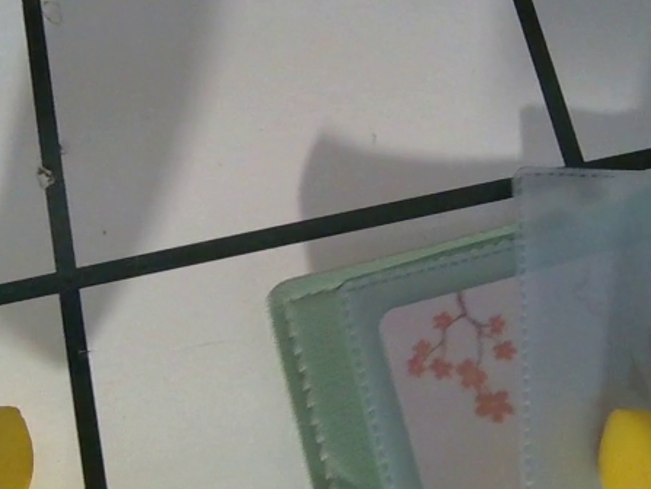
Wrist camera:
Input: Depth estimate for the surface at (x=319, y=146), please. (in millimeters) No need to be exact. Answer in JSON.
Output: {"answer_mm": 112}
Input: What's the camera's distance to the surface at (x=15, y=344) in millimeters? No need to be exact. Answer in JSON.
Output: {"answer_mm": 104}
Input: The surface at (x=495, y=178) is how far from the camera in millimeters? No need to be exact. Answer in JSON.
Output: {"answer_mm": 112}
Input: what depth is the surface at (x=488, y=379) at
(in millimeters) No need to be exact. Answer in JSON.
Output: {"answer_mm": 100}
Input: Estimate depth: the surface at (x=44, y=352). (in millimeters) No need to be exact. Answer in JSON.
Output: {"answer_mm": 104}
